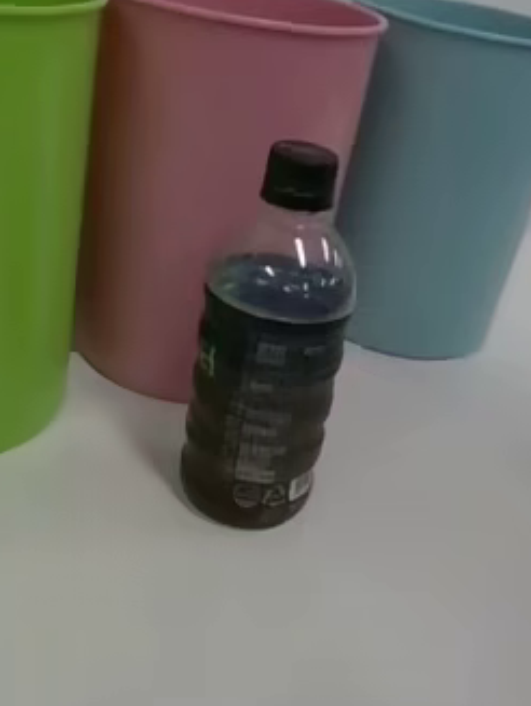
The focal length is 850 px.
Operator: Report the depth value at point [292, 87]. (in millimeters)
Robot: 421 mm
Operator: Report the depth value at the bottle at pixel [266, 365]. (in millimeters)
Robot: 371 mm
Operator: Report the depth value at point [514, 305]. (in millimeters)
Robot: 723 mm
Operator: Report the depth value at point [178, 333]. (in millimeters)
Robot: 487 mm
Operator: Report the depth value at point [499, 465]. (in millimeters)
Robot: 505 mm
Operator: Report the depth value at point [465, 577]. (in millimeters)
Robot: 409 mm
